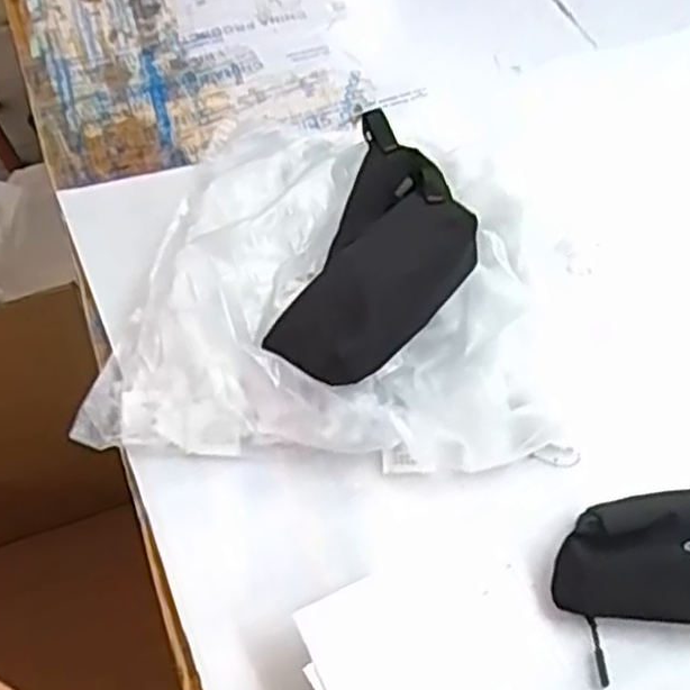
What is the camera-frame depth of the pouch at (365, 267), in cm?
68.5
